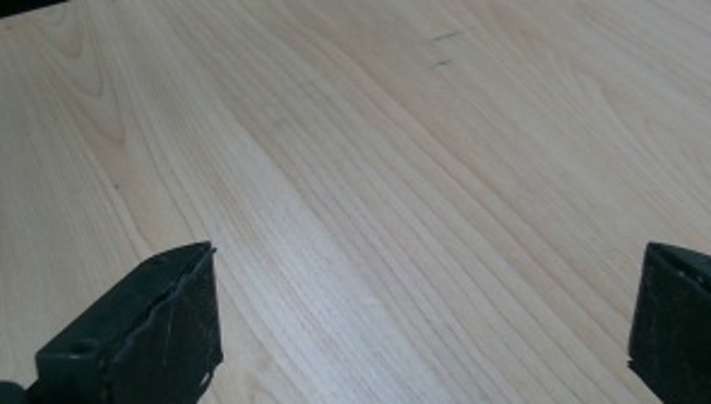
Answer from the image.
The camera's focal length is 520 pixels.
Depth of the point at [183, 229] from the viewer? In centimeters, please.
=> 22.4 cm
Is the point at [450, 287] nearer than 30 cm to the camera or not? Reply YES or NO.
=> YES
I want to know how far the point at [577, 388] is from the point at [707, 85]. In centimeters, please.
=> 20.9 cm
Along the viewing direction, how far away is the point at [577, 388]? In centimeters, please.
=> 17.7 cm
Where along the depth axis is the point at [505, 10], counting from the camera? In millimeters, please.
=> 334 mm
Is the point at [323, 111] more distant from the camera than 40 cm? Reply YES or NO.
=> NO
